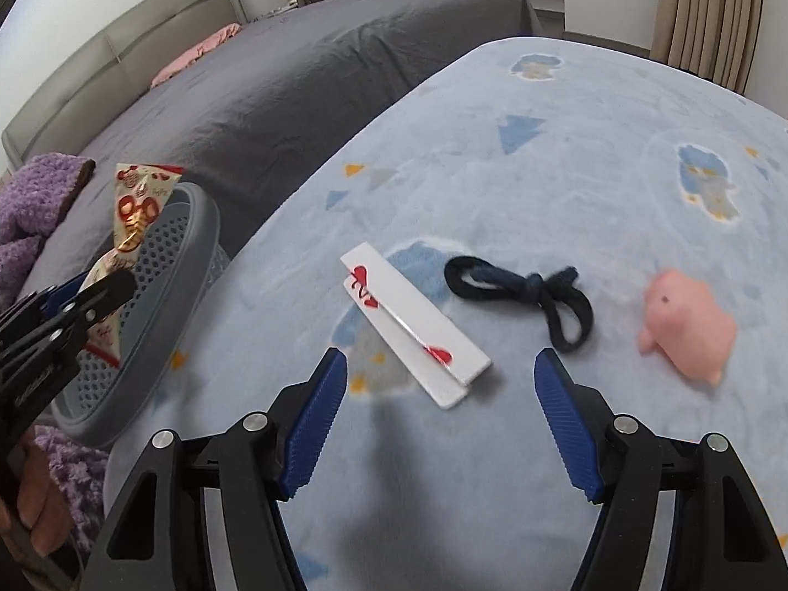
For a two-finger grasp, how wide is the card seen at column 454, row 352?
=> 1.6 cm
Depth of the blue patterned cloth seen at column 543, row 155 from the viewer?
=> 20.8 cm
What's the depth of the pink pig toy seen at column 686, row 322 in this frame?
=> 10.3 cm
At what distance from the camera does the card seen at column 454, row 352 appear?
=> 12.7 cm
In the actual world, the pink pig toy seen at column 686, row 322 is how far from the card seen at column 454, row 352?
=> 9.2 cm
